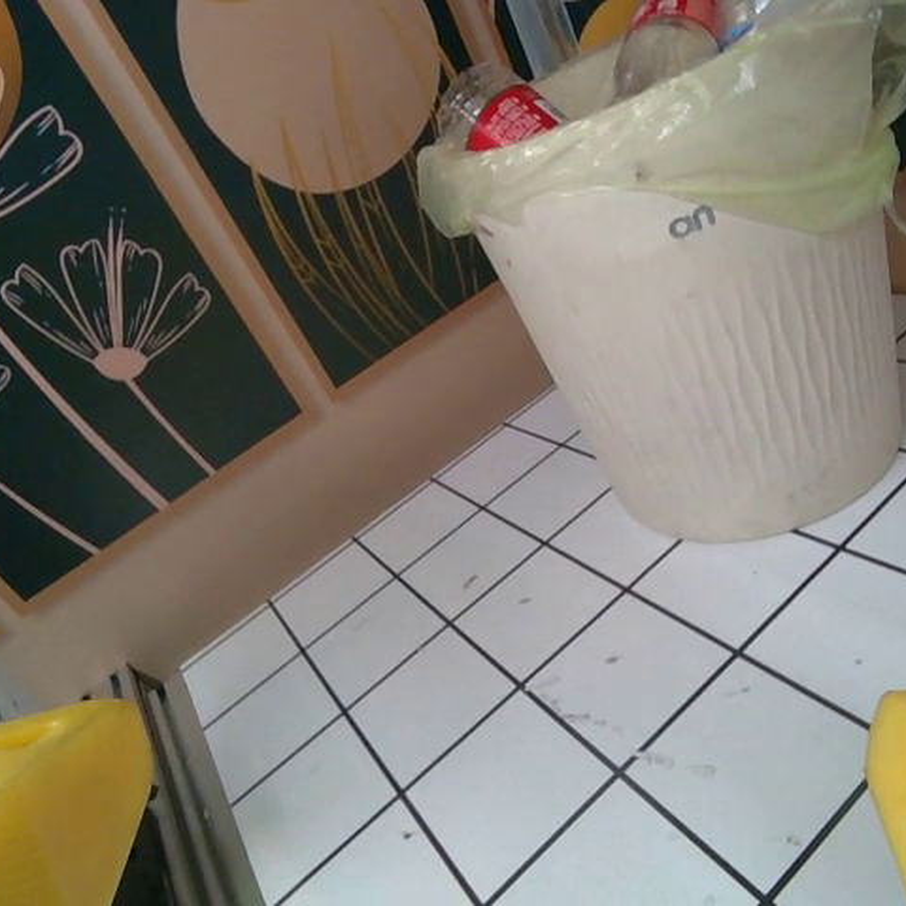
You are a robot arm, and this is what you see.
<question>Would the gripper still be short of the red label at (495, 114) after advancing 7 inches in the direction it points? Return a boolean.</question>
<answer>true</answer>
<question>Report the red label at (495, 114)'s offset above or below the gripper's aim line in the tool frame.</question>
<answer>up: 2.4 inches</answer>
